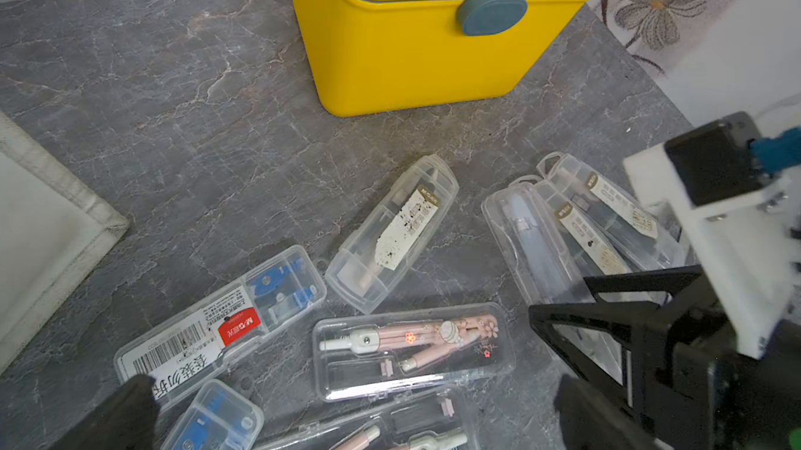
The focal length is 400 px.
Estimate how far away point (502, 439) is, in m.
0.260
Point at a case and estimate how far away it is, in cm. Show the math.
Location: (380, 354)
Endpoints: (314, 362), (510, 342)
Apparent size = sqrt((510 - 314)**2 + (362 - 342)**2) = 197 px
True size ~ 14.2 cm
Distance = focal length * true size / apparent size = 400 * 14.2 / 197 = 28.8 cm
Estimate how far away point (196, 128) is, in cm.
30.7
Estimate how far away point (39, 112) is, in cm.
28.6
